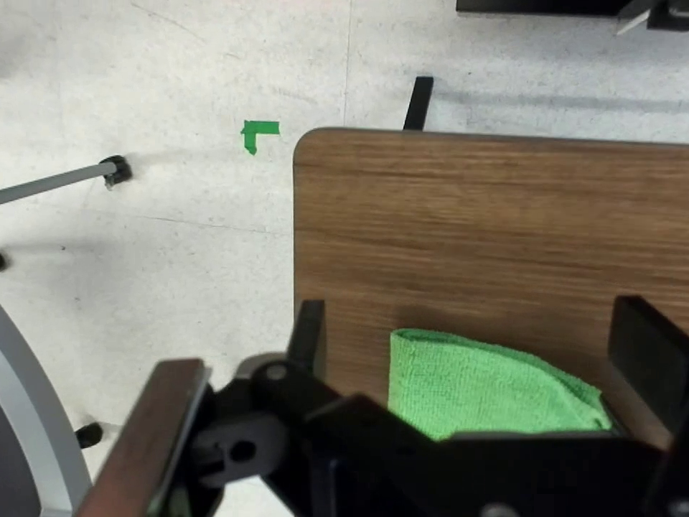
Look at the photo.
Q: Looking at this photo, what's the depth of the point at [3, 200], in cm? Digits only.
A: 85.4
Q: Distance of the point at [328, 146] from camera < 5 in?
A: nope
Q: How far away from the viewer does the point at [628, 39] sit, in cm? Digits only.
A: 79.3
